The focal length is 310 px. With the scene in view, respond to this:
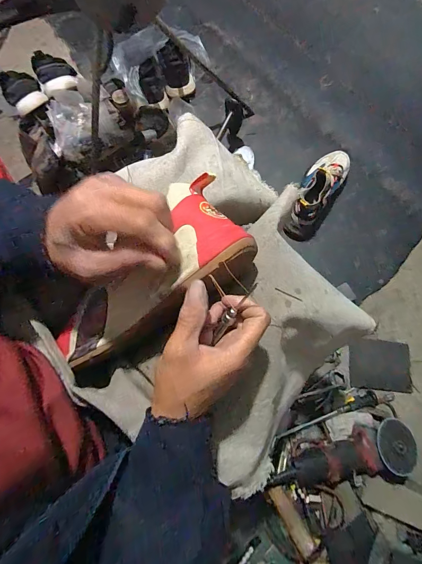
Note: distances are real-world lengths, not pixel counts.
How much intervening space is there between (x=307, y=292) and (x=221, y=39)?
34.53 inches

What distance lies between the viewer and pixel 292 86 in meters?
0.837

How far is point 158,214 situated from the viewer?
0.239 metres

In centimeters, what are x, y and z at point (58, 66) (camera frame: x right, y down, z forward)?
(-36.6, -52.6, 71.6)

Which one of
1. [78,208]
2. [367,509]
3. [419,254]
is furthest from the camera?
[419,254]

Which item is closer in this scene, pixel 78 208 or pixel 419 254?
pixel 78 208

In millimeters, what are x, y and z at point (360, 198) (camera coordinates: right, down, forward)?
(425, -241, 809)

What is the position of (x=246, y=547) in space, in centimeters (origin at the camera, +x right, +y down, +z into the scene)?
(6.3, 41.3, 56.7)

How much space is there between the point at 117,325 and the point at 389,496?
2.263 ft

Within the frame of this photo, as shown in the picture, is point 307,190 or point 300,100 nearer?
point 307,190

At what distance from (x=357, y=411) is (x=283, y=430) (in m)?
0.174

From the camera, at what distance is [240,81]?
83.9 cm

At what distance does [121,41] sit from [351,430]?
3.627 ft

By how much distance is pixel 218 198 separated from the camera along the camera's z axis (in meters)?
0.403

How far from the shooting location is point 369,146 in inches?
31.74

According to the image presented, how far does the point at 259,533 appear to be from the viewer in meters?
0.576

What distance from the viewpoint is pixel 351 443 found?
0.665 metres

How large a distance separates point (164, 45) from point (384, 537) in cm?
122.2

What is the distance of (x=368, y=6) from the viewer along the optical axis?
85.1 cm

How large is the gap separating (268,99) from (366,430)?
0.891 meters

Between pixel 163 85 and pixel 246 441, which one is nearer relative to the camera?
pixel 246 441

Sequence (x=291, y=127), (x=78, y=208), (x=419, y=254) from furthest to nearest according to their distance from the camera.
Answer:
(x=291, y=127) → (x=419, y=254) → (x=78, y=208)

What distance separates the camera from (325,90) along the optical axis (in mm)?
837
